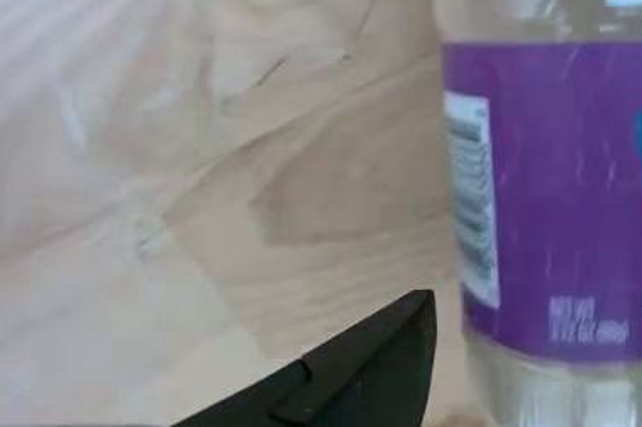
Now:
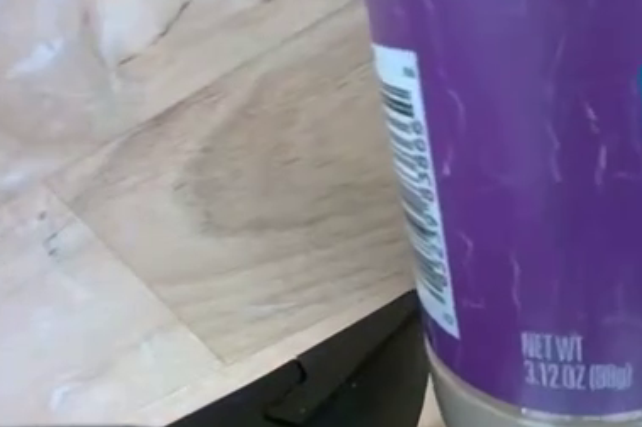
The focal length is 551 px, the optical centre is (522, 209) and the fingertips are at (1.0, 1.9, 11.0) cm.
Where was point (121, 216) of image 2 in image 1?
[203, 226]
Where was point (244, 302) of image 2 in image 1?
[295, 302]
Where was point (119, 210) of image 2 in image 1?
[202, 222]
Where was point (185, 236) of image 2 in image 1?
[253, 245]
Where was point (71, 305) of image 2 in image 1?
[149, 300]
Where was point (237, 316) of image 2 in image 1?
[287, 314]
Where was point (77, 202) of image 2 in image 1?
[169, 213]
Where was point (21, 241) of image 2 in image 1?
[117, 244]
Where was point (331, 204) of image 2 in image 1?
[375, 222]
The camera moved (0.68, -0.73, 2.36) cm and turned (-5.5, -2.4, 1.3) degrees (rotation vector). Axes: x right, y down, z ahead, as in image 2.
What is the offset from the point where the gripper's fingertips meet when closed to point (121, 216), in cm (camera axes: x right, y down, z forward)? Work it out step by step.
Same point in image 1: (203, 226)
Lens distortion: small
Corrected for the turn = (203, 226) rotated by (5.5, 2.4, -1.3) degrees = (233, 180)
Shift in x = 233 - 121 = 112 px
Pixels from centre = 233 - 522 = -289 px
Depth = (focal length * move right - pixels from centre * move ahead) / shift = (551 * 0.68 - (-289) * 2.36) / 112 = (374.68 - (-682.04)) / 112 = 1056.72 / 112 = 9.4 cm
Right of the camera = (x - centre x) * depth / focal length = (121 - 522) * 9.4 / 551 = -6.8 cm
Down from the camera = (y - centre y) * depth / focal length = (216 - 209) * 9.4 / 551 = 0.1 cm
From the fingertips = (right, down, depth) - fingertips = (-6.8, 0.1, 9.4) - (1.0, 1.9, 11.0) = (-7.8, -1.8, -1.6) cm
Between the fingers? no
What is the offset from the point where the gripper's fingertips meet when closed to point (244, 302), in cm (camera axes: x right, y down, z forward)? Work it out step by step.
Same point in image 1: (295, 302)
Lens distortion: small
Corrected for the turn = (295, 302) rotated by (5.5, 2.4, -1.3) degrees = (326, 252)
Shift in x = 326 - 244 = 82 px
Pixels from centre = 326 - 522 = -196 px
Depth = (focal length * move right - pixels from centre * move ahead) / shift = (551 * 0.68 - (-196) * 2.36) / 82 = (374.68 - (-462.56)) / 82 = 837.24 / 82 = 10.2 cm
Right of the camera = (x - centre x) * depth / focal length = (244 - 522) * 10.2 / 551 = -5.1 cm
Down from the camera = (y - centre y) * depth / focal length = (302 - 209) * 10.2 / 551 = 1.7 cm
From the fingertips = (right, down, depth) - fingertips = (-5.1, 1.7, 10.2) - (1.0, 1.9, 11.0) = (-6.1, -0.2, -0.8) cm
Between the fingers? no
